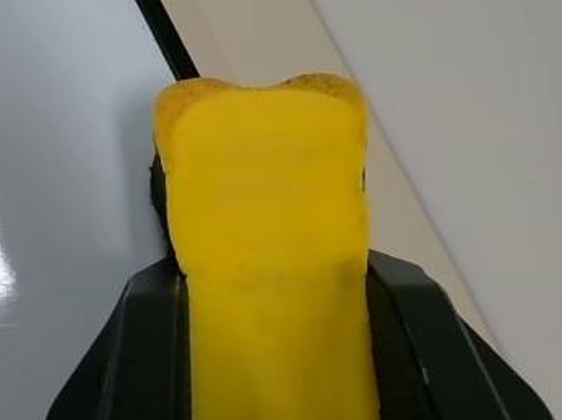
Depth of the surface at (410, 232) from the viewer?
0.144 m

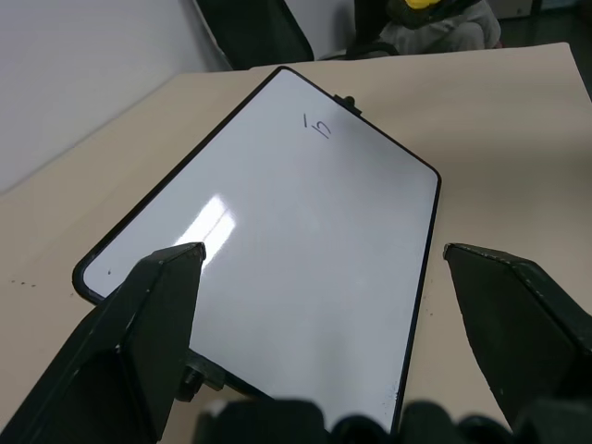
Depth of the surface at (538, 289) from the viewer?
0.069 m

